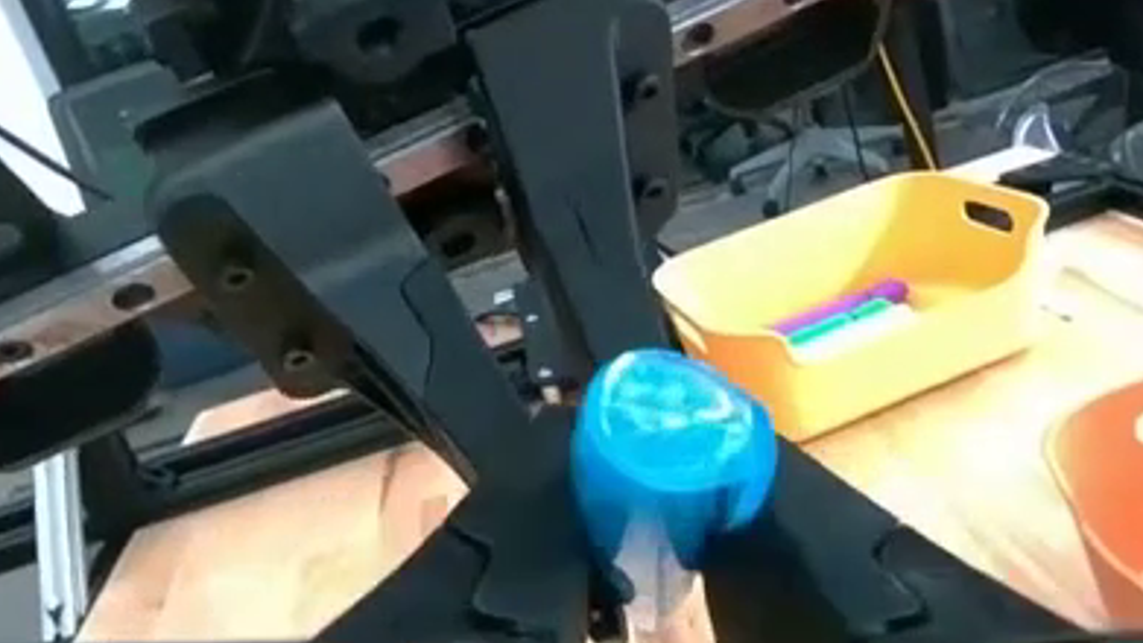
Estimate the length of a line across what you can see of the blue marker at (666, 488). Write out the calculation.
Physical span ≈ 1.6 cm
Opposite edges: (579, 412), (716, 531)
Span in the image = √((716 - 579)² + (531 - 412)²) = 181 px
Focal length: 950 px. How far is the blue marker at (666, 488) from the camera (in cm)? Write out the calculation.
Depth = focal length · physical span / span in the image = 950 · 1.6 / 181 = 8.4 cm
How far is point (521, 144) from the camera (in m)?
0.131
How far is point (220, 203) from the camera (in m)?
0.125
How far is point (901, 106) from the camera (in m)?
2.673
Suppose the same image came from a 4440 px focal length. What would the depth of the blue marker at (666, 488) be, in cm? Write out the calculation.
Depth = focal length · physical span / span in the image = 4440 · 1.6 / 181 = 39.2 cm
